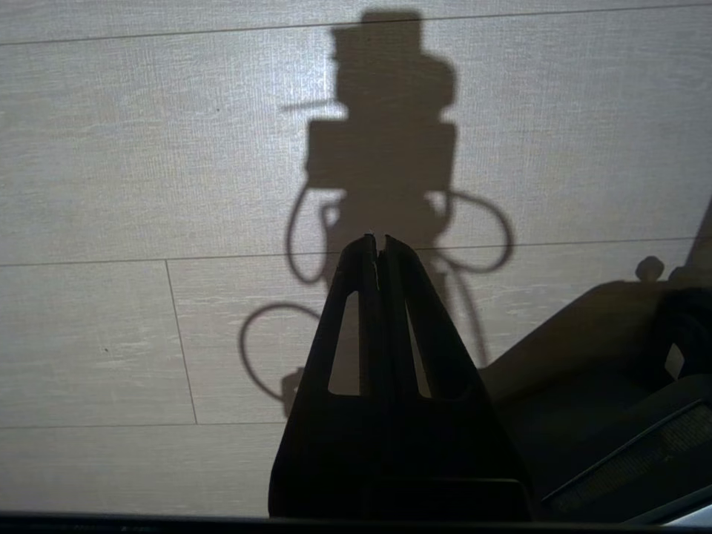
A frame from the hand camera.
Please verify whether the lens is less than 0.7 metres from pixel x=175, y=55. True or false?
true
What's farther from the viewpoint: pixel x=635, y=262 or pixel x=11, y=475?
pixel x=11, y=475
In this picture, how far from the camera is pixel x=535, y=278, in metres? Just the number.
0.470
Quick one: depth of pixel x=281, y=78, in metres? Just the number.
0.402
Checking: how far is pixel x=692, y=224 from my camera right now, in metres? Just the number.
0.454
What depth does the camera see pixel x=578, y=213 at, in metres? Just the number.
0.449
